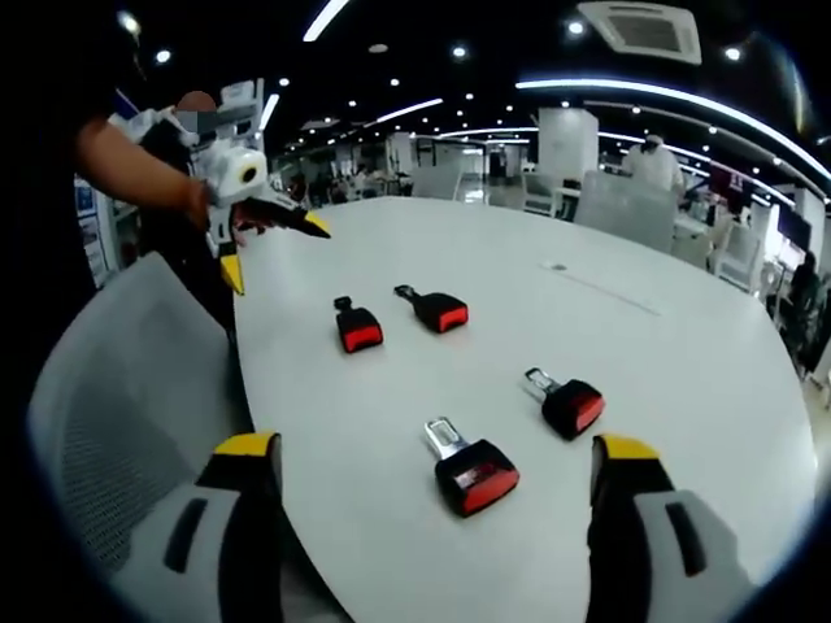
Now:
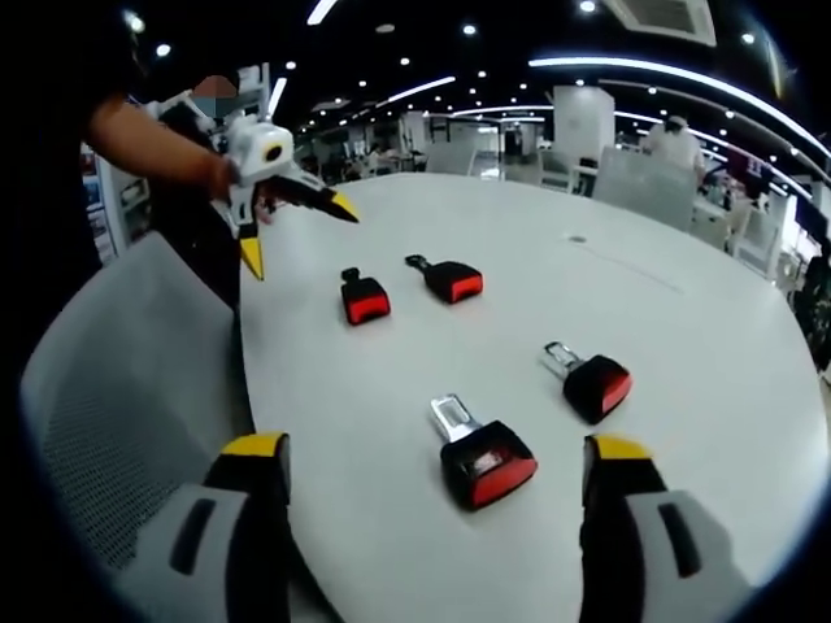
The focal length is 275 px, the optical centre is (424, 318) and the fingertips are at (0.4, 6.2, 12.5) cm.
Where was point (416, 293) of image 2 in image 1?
[406, 323]
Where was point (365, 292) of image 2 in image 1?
[359, 322]
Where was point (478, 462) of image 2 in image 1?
[469, 475]
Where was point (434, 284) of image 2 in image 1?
[423, 315]
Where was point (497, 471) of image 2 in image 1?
[486, 483]
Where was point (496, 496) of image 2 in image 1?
[485, 504]
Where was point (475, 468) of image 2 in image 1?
[466, 481]
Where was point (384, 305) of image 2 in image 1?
[378, 334]
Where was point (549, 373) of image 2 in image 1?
[529, 396]
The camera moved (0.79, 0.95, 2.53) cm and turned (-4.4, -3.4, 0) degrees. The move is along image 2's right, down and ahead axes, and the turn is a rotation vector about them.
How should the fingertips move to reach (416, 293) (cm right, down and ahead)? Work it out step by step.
Same point in image 1: (406, 323)
Lens distortion: small
Corrected for the turn = (406, 323) rotated by (4.4, 3.4, 0) degrees = (422, 302)
Shift in y = 302 - 293 = 9 px, too small to triangulate
Depth by eye ≈ 35.3 cm
Right of the camera = (x - centre x) · depth / focal length = (416 - 424) · 35.3 / 275 = -1.0 cm
Down from the camera = (y - centre y) · depth / focal length = (293 - 318) · 35.3 / 275 = -3.2 cm
Offset = (right, down, depth) - fingertips = (-1.0, -3.2, 35.3) - (0.4, 6.2, 12.5) = (-1.4, -9.4, 22.8) cm
Is that point where the fingertips would close? no
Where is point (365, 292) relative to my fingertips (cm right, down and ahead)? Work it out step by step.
Same point in image 1: (359, 322)
Lens distortion: small
Corrected for the turn = (359, 322) rotated by (4.4, 3.4, 0) degrees = (376, 301)
Shift in x = 376 - 365 = 11 px
Pixels from centre = 376 - 424 = -48 px
Depth = (focal length · move right - pixels from centre · move ahead) / shift = (275 · 0.79 - (-48) · 2.53) / 11 = (217.25 - (-121.44)) / 11 = 338.69 / 11 = 30.8 cm
Right of the camera = (x - centre x) · depth / focal length = (365 - 424) · 30.8 / 275 = -6.6 cm
Down from the camera = (y - centre y) · depth / focal length = (292 - 318) · 30.8 / 275 = -2.9 cm
Offset = (right, down, depth) - fingertips = (-6.6, -2.9, 30.8) - (0.4, 6.2, 12.5) = (-7.0, -9.1, 18.3) cm
Is that point where the fingertips would close? no
